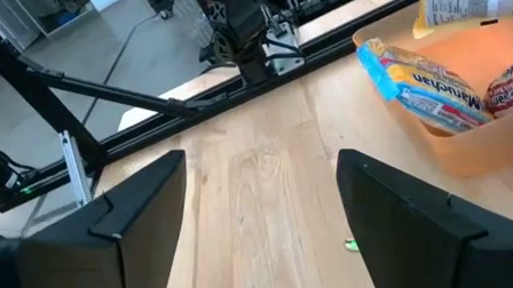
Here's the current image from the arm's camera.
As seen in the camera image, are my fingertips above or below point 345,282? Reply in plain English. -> The fingertips appear above point 345,282 in the camera image.
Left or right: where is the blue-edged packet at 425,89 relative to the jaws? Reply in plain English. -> The side of the gripper that the blue-edged packet at 425,89 is on is the right.
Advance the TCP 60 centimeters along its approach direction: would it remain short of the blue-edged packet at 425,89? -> No
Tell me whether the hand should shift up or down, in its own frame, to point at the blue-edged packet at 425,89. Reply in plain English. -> To aim directly at the blue-edged packet at 425,89, the end effector must shift, in its own frame, down.
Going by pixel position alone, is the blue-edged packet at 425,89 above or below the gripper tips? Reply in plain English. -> In the picture, the blue-edged packet at 425,89 is above the gripper tips.
